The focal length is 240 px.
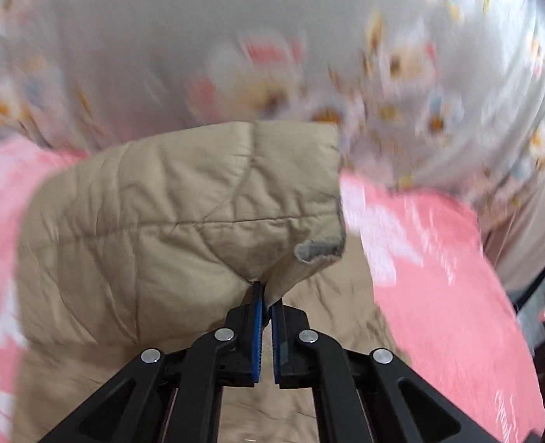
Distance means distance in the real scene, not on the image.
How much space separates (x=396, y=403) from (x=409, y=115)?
54.5 centimetres

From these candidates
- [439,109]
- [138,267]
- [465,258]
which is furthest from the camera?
[465,258]

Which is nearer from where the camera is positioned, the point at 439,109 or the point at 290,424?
the point at 290,424

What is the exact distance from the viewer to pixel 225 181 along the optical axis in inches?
5.00

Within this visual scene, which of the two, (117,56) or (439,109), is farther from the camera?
(439,109)

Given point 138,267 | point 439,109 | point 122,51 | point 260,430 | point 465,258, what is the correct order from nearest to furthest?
point 138,267
point 260,430
point 122,51
point 439,109
point 465,258

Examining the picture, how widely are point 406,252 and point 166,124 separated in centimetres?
53.5

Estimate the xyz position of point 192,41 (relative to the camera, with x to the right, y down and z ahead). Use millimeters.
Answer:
(-108, -249, 248)

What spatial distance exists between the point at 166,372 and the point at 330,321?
25.5 centimetres

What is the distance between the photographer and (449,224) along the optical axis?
22.51 inches

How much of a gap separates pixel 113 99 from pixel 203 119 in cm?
17.1

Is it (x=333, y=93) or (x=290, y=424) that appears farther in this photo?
(x=333, y=93)

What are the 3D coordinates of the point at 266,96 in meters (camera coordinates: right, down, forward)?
(-0.009, -0.199, 0.343)

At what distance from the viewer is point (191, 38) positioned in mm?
243

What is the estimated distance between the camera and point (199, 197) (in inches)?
4.90

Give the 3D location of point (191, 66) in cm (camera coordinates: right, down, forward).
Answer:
(-11.6, -22.6, 27.9)

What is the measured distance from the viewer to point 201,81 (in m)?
0.301

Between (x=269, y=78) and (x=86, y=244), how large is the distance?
32.4 centimetres

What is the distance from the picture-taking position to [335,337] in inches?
10.30

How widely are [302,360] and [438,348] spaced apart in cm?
40.0

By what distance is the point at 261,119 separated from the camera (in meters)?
0.381

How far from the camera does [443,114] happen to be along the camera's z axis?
1.356 ft

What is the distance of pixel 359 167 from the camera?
557mm
